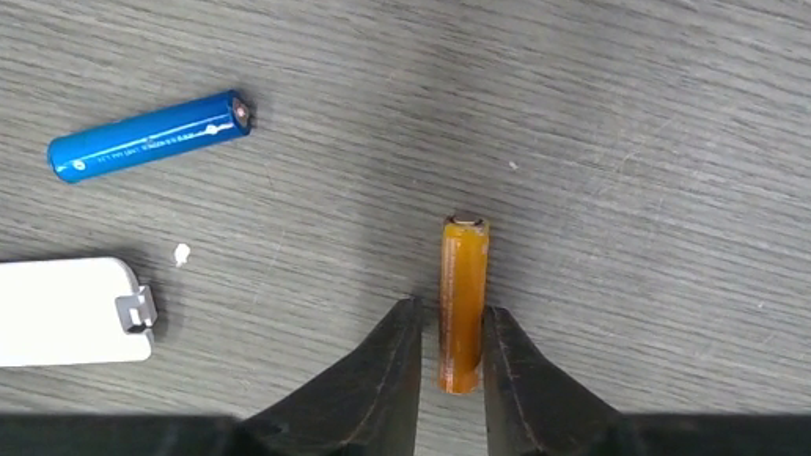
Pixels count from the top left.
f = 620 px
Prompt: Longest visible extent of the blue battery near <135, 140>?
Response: My estimate is 1.7 in.

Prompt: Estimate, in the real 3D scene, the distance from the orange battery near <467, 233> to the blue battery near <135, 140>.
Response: I'd say 2.9 in.

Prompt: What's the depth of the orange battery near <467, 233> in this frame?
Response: It's about 5.3 in away.

